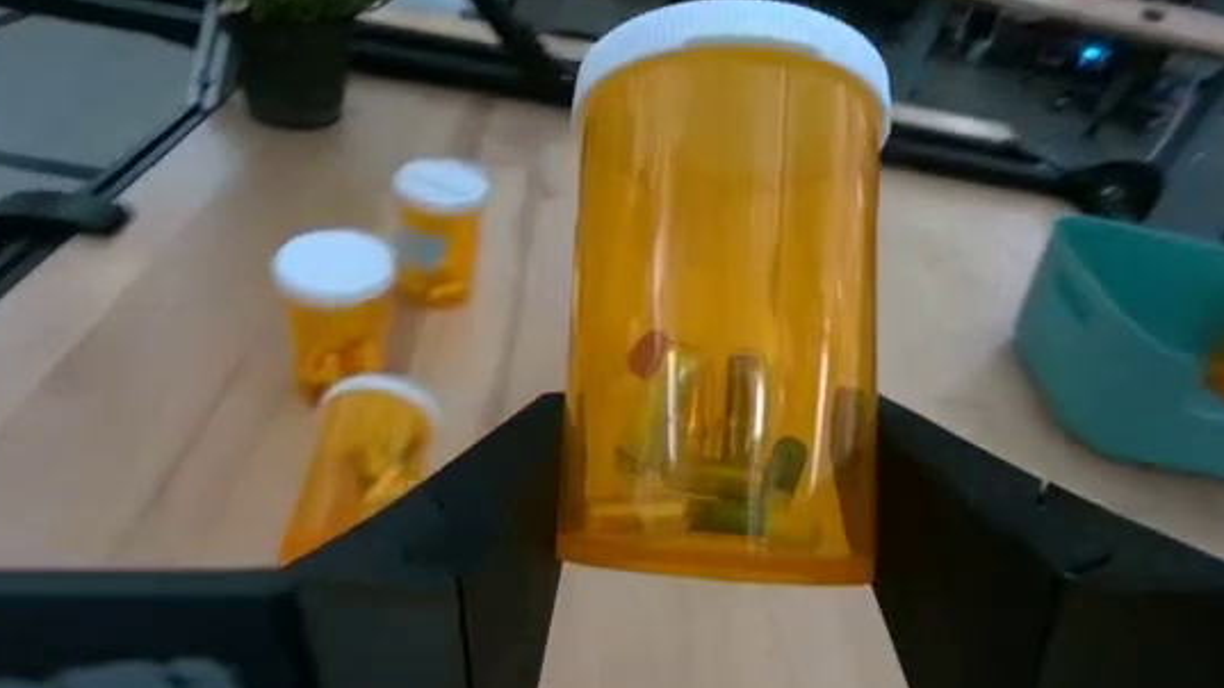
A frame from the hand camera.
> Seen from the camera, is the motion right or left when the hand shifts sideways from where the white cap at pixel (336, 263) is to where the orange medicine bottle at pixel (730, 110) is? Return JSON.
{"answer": "right"}
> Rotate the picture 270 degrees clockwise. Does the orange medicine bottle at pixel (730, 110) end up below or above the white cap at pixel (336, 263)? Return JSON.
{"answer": "above"}
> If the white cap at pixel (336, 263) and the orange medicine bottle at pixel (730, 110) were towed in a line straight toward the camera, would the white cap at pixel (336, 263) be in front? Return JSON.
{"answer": "no"}
